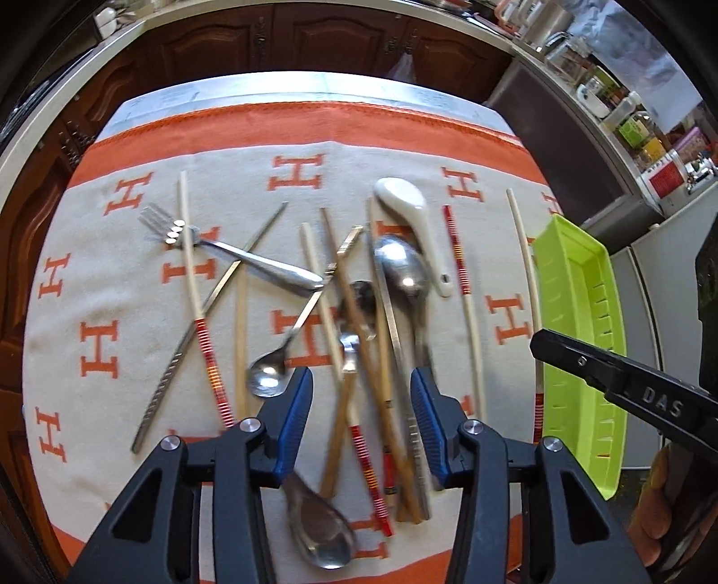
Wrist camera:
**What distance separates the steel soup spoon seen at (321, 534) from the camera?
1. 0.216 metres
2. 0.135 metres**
2. 0.135 metres

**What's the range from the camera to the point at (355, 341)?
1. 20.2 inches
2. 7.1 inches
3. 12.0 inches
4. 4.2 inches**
2. 7.1 inches

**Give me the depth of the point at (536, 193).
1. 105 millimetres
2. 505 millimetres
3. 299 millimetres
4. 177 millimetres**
3. 299 millimetres

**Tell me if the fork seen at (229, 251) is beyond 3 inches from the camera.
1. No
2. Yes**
2. Yes

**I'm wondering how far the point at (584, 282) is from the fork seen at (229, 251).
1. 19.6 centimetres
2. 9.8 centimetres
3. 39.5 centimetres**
3. 39.5 centimetres

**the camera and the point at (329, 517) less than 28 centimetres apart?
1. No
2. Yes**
2. Yes

